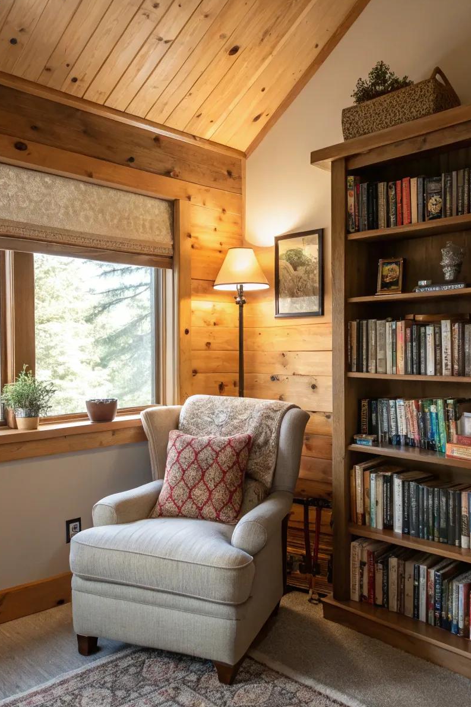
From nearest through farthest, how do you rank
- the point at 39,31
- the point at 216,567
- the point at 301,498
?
1. the point at 216,567
2. the point at 39,31
3. the point at 301,498

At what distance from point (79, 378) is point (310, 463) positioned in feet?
4.32

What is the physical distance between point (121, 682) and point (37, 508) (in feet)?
3.14

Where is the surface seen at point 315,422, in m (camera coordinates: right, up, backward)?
(0.44, -0.38, -3.30)

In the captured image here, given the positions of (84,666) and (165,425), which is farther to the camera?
(165,425)

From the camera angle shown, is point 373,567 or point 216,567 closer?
point 216,567

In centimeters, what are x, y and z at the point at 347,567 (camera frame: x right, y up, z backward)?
(51, -97, -276)

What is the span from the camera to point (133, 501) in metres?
2.60

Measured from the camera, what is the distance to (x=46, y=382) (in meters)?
3.01

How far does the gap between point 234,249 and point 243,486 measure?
4.36 ft

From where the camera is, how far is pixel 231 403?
2.99 meters

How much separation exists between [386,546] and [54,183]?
2.31 metres

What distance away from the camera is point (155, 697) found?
2.12m

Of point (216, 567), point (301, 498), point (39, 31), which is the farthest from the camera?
point (301, 498)

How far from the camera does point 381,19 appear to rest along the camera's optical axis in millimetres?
2965

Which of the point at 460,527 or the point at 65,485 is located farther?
the point at 65,485

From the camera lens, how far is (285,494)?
2.73 meters

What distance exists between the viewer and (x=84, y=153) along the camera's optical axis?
2990mm

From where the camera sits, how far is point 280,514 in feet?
8.24

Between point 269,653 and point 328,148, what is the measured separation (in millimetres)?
2153

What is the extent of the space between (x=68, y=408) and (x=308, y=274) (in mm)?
1455

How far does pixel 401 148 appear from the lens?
2.50 m

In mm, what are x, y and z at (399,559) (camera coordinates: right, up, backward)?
(703, -884, -2598)
